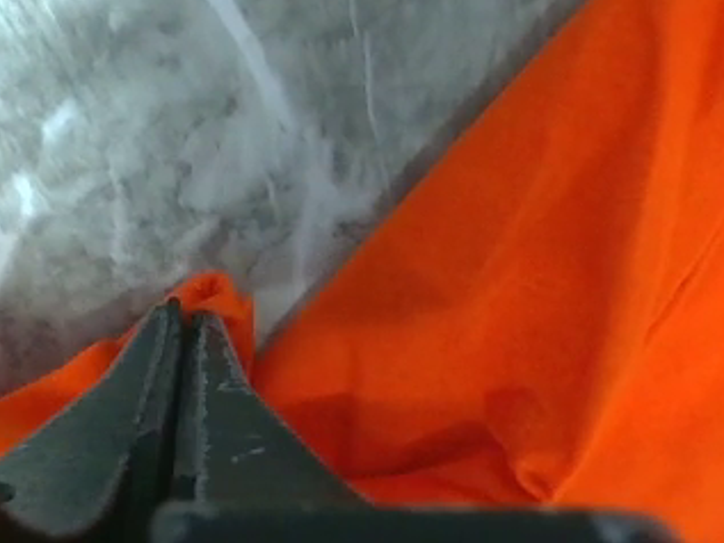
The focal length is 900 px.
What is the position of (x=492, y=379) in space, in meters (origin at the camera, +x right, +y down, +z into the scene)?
(0.022, 0.019, 0.164)

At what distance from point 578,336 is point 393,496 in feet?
0.144

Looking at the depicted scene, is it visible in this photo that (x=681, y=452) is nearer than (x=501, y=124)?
No

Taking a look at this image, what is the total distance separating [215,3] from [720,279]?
0.100 m

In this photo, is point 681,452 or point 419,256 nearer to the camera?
point 419,256

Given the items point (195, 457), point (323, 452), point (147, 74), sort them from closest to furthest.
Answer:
point (195, 457) < point (147, 74) < point (323, 452)

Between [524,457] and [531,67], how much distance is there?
68 mm

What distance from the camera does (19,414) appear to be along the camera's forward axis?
0.496 ft

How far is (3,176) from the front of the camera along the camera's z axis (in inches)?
5.64

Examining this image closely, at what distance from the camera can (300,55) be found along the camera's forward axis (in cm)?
14.2

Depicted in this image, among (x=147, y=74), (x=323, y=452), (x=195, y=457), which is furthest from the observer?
(x=323, y=452)

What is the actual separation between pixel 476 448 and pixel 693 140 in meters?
0.065

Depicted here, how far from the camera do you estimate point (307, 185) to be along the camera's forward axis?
0.152 metres

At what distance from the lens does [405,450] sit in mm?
169

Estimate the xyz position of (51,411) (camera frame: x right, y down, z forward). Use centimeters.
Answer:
(-5.4, 2.5, 15.2)

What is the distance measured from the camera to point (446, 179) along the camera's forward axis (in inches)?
5.88

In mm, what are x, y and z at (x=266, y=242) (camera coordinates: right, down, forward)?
(-17, -5, 156)

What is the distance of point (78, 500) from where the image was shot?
71mm

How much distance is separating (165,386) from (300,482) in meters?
0.031

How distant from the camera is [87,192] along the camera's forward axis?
5.77 inches

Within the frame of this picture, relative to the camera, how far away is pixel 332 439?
0.547 ft
